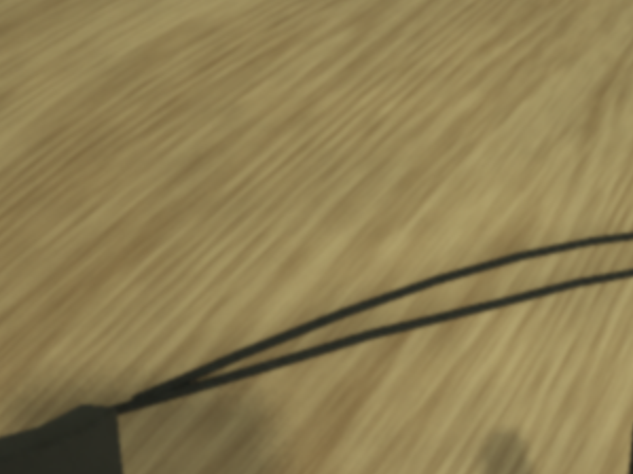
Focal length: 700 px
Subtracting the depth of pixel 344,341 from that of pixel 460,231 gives 3.3 centimeters.
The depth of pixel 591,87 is 29.0 centimeters.
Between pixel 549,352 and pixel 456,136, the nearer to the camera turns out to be pixel 549,352.
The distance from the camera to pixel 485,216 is 23.6 centimeters.
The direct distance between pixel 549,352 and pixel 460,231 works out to 5.1 centimeters.
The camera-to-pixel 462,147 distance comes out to 25.6 centimeters.
